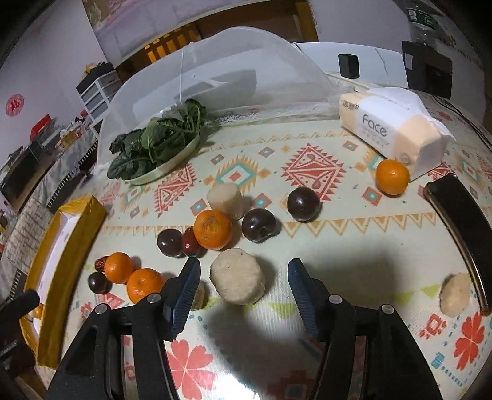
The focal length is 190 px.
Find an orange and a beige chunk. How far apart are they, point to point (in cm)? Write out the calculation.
Orange: pixel (392, 178), depth ≈ 12.9 cm
Beige chunk: pixel (237, 276), depth ≈ 11.2 cm
Difference across the image ≈ 15.5 cm
Depth difference = 12.9 − 11.2 = 1.7 cm
Straight-line distance = √(difference across the image² + depth difference²) = √(15.5² + 1.7²) = 15.6 cm
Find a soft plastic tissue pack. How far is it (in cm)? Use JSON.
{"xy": [390, 126], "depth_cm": 13.6}
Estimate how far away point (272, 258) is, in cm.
14.6
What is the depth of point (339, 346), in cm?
4.7
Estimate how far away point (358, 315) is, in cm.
6.3
